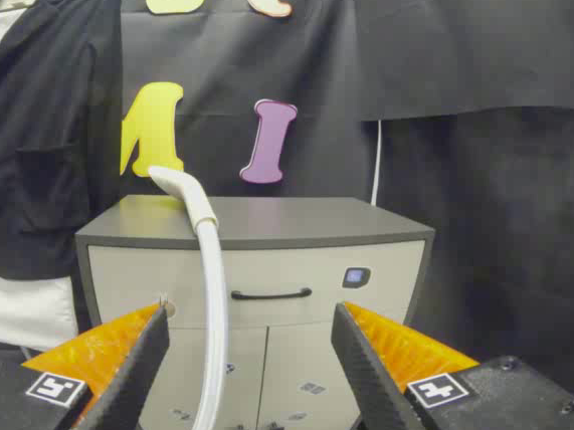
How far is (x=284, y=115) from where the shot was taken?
1.025 meters

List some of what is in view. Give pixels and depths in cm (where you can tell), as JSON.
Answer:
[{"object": "cabinet", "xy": [309, 288], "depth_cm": 46.5}, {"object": "ribbed hose", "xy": [211, 339]}, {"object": "white steamer hose", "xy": [211, 298]}, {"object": "white shirt", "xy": [2, 308], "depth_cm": 37.8}, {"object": "dark jacket", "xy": [17, 128], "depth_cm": 36.9}]

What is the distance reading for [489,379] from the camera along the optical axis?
7.4 centimetres

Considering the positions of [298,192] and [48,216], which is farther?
[298,192]

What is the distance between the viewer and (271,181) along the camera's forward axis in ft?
3.546

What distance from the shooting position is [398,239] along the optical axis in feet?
1.591

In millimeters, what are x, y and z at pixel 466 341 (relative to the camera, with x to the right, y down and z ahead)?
(529, 428, 791)

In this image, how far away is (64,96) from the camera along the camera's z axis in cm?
39.6

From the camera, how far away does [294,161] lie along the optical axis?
1.079 metres

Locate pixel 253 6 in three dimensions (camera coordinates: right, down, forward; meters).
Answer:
(-0.091, -0.766, 0.856)

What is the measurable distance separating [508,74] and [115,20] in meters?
0.775

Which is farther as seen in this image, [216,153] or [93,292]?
[216,153]

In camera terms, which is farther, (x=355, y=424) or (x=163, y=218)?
(x=355, y=424)

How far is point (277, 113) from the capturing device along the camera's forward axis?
1.014 meters

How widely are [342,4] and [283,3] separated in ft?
0.746

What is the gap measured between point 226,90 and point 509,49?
797 mm

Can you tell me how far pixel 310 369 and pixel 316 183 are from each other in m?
0.726

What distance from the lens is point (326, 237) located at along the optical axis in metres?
0.447
